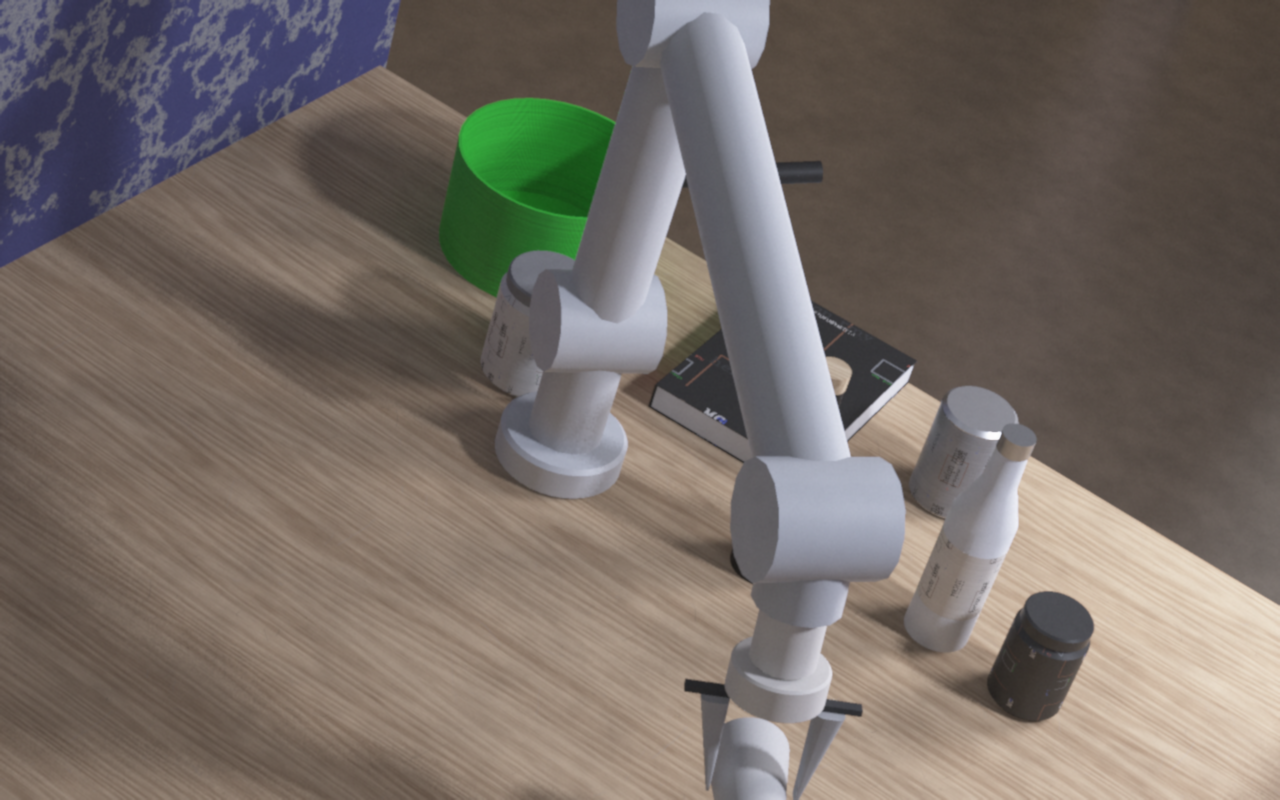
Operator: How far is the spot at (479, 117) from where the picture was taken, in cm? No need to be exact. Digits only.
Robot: 272
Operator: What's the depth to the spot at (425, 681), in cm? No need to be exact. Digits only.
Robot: 225
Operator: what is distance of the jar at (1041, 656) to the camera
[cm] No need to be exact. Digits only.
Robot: 234
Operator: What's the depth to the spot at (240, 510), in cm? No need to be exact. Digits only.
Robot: 235
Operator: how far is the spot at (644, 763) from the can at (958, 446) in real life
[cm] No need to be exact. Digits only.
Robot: 48
